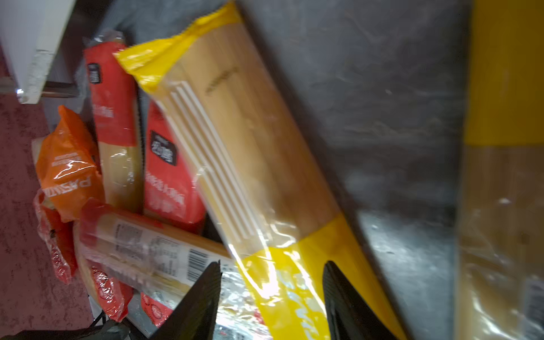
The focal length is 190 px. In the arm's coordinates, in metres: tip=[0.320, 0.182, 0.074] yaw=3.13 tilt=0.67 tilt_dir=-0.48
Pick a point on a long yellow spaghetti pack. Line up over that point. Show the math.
Long yellow spaghetti pack: at (250, 164)
Spot straight below the gripper: (287, 251)
Gap right in the image: about -0.028 m
Gap up in the image: about 0.046 m
Image right, in the arm's axes = (cos(yaw), sin(yaw)) = (cos(3.13), sin(3.13)) = (-1.000, 0.012)
Image up, in the arm's axes = (-sin(yaw), cos(yaw)) = (-0.012, -1.000)
Move = gap right * image right + gap up * image up = -0.028 * (-1.000, 0.012) + 0.046 * (-0.012, -1.000) = (0.027, -0.046) m
Target = tip + move = (0.320, 0.182) + (0.027, -0.046) = (0.347, 0.136) m
Length of the move = sqrt(0.027^2 + (-0.046)^2) = 0.053 m
Lined up to begin with (within 0.02 m)? 0.053 >= 0.02, so no
